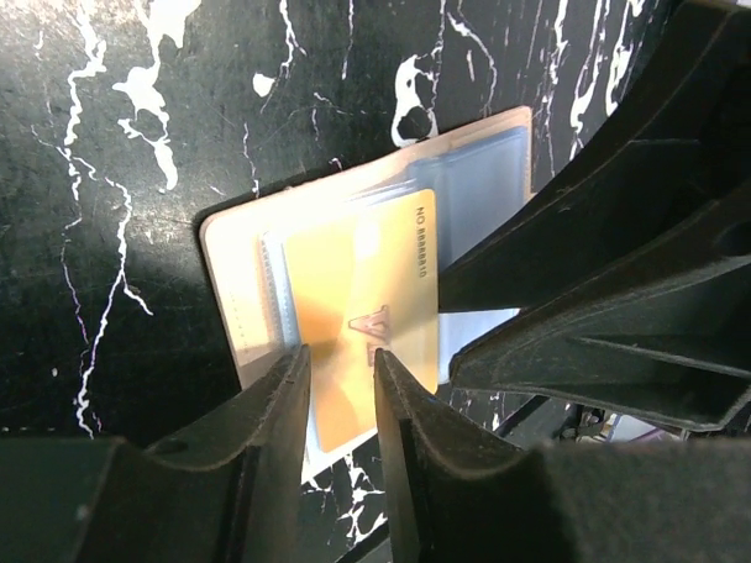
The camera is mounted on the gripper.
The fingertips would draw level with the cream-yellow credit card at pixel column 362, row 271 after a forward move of 1.0 inches.
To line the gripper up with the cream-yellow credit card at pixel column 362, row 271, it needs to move 0.3 inches right.
